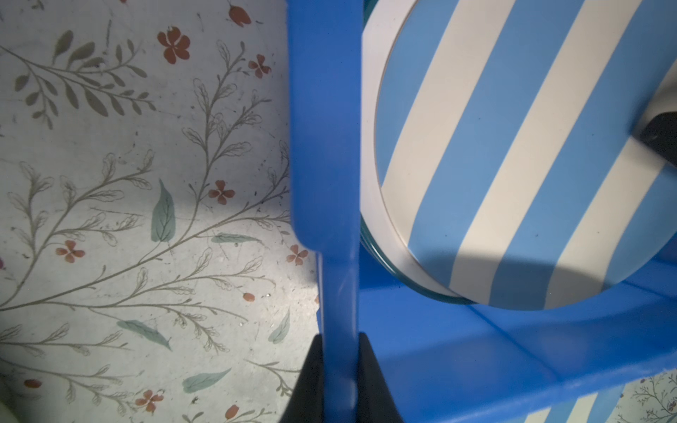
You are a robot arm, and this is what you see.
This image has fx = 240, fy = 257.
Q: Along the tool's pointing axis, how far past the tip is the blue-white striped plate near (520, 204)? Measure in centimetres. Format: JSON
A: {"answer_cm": 6.5}
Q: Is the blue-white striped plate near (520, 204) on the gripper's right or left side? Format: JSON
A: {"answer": "right"}
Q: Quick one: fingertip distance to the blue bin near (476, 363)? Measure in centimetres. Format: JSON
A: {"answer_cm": 7.2}
